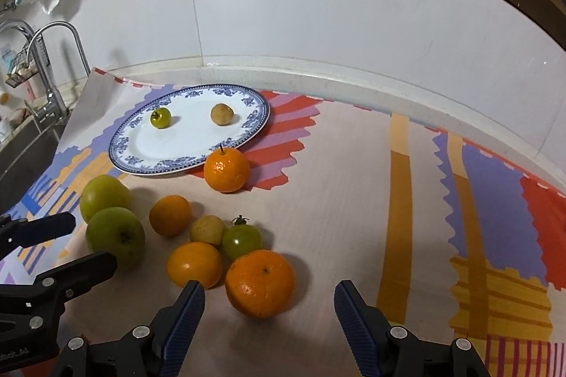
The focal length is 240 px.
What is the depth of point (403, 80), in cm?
25.1
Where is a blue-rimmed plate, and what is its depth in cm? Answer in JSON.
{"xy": [140, 148], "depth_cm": 26.5}
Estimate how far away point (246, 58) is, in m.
0.315
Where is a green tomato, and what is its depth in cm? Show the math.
Pixel: (243, 237)
Opposite edges: (222, 244), (257, 229)
Apparent size = √((257 − 222)² + (244 − 229)²) = 38 px
Real size ≈ 2.6 cm
Depth = focal length × real size / apparent size = 240 × 2.6 / 38 = 16.4 cm
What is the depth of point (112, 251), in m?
0.143
